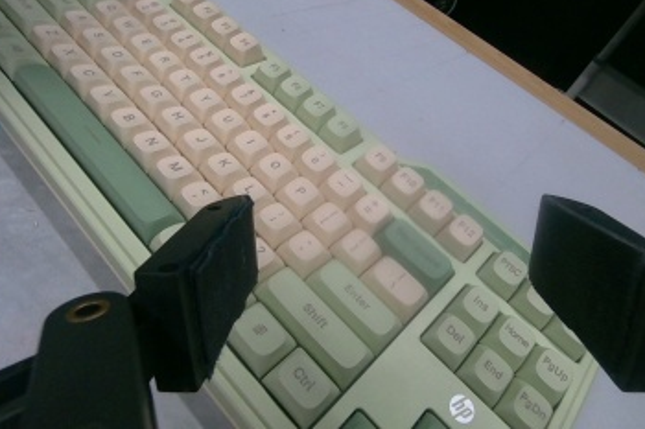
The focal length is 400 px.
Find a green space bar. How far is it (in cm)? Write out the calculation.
Position in the image: (144, 207)
Endpoints: (79, 163), (111, 135)
Span in the image = sqrt((111 - 79)**2 + (163 - 135)**2) = 43 px
Real span ~ 1.8 cm
Distance = focal length * real span / span in the image = 400 * 1.8 / 43 = 16.7 cm
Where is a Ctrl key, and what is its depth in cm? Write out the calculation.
Position in the image: (299, 383)
Endpoints: (282, 405), (320, 370)
Span in the image = sqrt((320 - 282)**2 + (405 - 370)**2) = 52 px
Real span ~ 1.7 cm
Distance = focal length * real span / span in the image = 400 * 1.7 / 52 = 13.1 cm
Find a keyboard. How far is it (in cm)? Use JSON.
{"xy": [398, 332], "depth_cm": 16.5}
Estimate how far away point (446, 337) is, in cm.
16.2
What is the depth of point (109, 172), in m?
0.168
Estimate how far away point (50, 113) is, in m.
0.180
